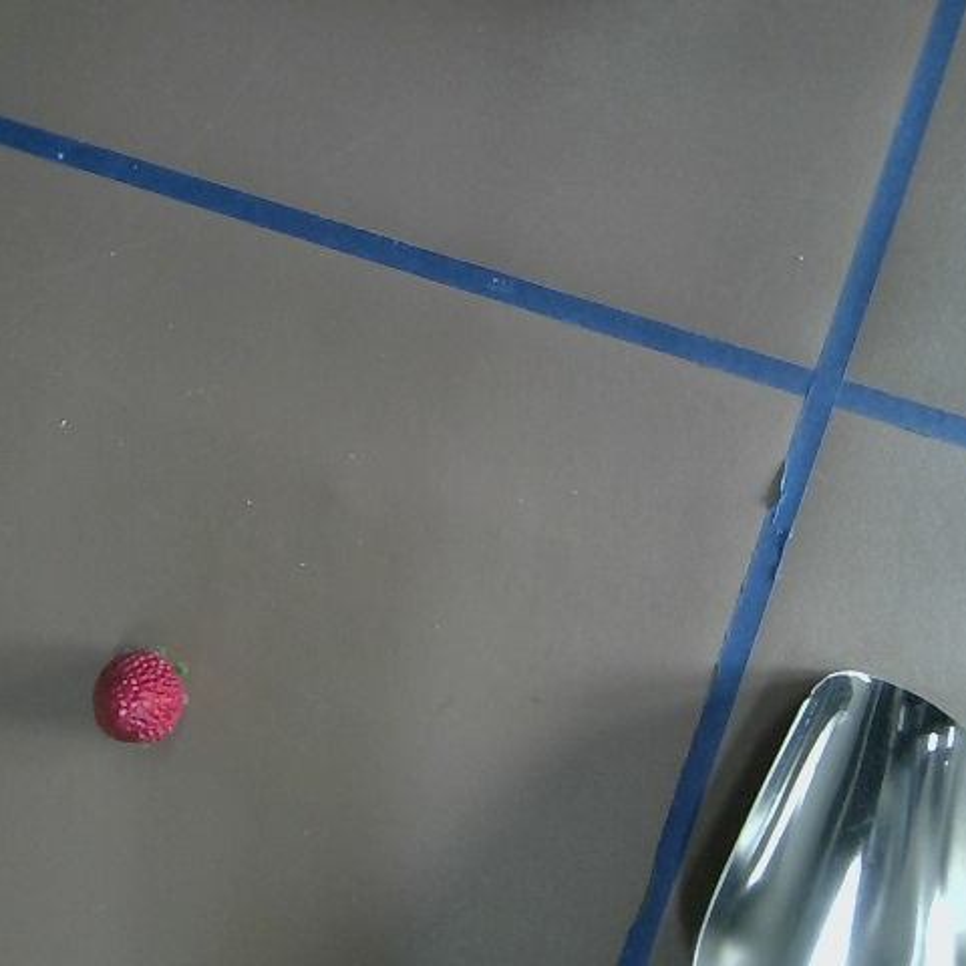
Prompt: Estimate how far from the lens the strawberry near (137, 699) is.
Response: about 12.3 inches

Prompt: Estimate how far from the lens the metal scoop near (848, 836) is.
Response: about 12.4 inches

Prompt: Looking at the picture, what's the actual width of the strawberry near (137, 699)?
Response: about 1.2 inches

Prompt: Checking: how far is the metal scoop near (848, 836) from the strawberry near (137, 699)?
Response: about 9.6 inches

